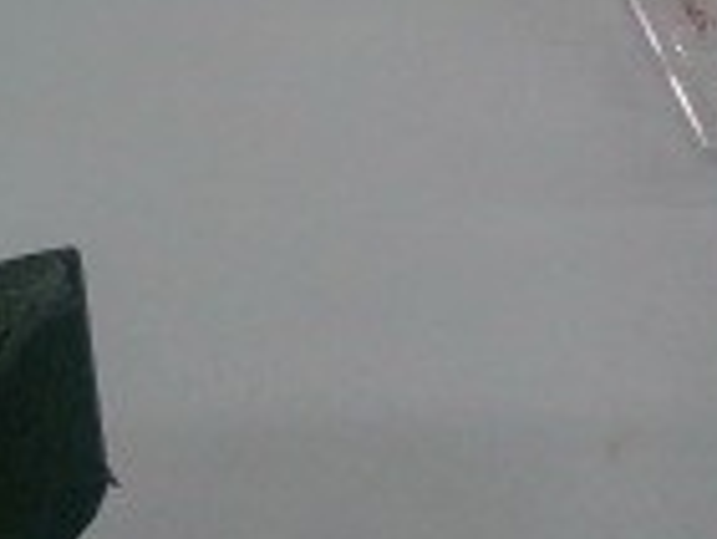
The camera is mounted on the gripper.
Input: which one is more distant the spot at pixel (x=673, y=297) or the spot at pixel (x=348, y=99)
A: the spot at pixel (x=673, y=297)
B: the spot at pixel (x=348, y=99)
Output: B
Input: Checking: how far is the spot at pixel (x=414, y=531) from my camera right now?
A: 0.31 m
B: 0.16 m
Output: B
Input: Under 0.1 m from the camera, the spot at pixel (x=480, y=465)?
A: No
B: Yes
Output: A
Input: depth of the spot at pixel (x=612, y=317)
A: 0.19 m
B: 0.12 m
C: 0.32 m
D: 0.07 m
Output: A
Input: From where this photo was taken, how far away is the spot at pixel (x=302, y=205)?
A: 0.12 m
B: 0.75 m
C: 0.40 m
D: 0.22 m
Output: D
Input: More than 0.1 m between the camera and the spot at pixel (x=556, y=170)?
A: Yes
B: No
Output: A
